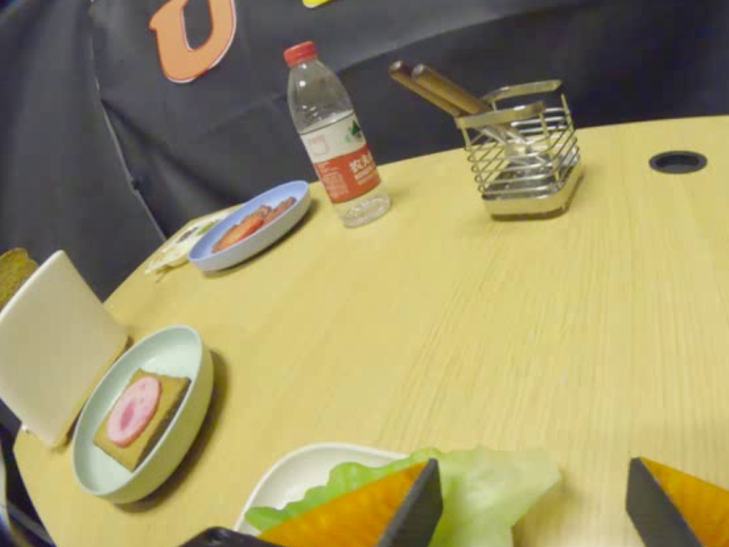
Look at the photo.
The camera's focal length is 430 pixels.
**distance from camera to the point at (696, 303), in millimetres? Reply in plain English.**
From the viewpoint of this photo, the point at (696, 303) is 185 millimetres away.

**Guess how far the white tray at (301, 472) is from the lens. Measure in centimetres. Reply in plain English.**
In camera coordinates, the white tray at (301, 472) has a depth of 20.2 centimetres.

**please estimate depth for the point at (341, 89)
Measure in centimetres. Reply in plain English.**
The point at (341, 89) lies at roughly 41.5 centimetres from the camera.

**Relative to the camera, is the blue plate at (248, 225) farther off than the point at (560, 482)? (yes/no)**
Yes.

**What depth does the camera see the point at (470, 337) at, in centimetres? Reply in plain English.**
From the viewpoint of this photo, the point at (470, 337) is 25.1 centimetres away.

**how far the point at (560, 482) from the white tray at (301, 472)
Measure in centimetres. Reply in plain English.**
The point at (560, 482) and the white tray at (301, 472) sit about 13.1 centimetres from each other.

